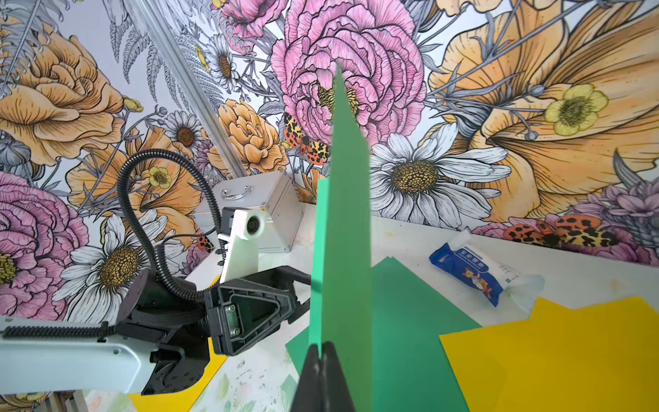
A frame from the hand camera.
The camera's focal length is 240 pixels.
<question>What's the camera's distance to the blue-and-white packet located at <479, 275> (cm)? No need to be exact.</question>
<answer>~43 cm</answer>
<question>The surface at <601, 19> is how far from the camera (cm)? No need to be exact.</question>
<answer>~30 cm</answer>
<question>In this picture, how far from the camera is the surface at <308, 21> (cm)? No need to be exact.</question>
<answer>~46 cm</answer>
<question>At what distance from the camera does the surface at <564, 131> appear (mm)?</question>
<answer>~372 mm</answer>
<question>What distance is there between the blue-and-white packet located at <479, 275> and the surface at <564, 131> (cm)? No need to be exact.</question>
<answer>~24 cm</answer>
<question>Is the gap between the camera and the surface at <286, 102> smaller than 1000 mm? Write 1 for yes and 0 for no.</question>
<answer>1</answer>
